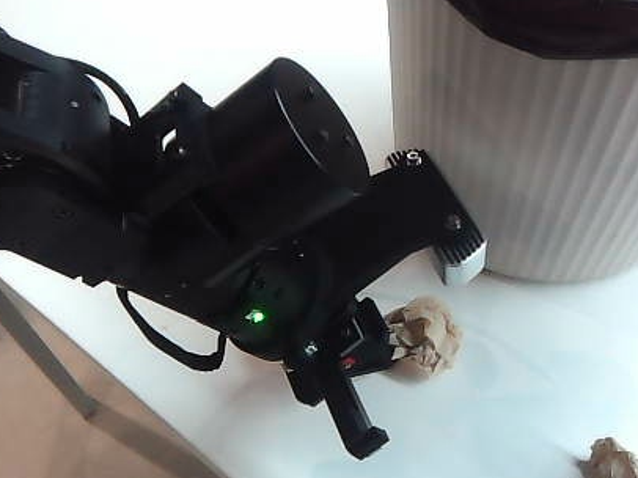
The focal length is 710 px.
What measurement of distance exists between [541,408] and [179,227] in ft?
0.83

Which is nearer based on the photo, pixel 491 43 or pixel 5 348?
pixel 491 43

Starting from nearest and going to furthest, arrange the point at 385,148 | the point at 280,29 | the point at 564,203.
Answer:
1. the point at 564,203
2. the point at 385,148
3. the point at 280,29

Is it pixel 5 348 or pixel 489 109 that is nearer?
pixel 489 109

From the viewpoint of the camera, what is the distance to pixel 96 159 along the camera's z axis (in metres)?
0.26

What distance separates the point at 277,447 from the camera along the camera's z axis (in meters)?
0.41

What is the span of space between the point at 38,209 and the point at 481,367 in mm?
287

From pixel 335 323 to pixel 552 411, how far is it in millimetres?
152

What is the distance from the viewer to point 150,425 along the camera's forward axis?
4.005 ft

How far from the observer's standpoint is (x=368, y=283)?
0.35 m

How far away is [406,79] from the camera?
39.7 cm

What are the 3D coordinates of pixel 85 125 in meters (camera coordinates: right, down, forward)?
(-0.086, -0.042, 0.259)

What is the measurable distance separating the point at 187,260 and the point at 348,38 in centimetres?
39.1

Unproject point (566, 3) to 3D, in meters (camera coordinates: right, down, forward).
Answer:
(0.087, -0.083, 0.266)

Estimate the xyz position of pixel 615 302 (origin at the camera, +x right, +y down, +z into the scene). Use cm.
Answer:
(17.9, 3.9, 45.1)

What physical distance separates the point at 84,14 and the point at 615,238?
1.649 feet

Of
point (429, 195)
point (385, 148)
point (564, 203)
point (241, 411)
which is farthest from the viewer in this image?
point (385, 148)

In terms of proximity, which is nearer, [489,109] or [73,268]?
[73,268]

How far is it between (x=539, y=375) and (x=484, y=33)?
21.0cm

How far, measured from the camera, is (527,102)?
13.01 inches

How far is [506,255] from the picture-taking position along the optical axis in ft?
1.45

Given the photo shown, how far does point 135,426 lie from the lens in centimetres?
122.1

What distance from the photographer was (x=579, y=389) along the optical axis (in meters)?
0.42
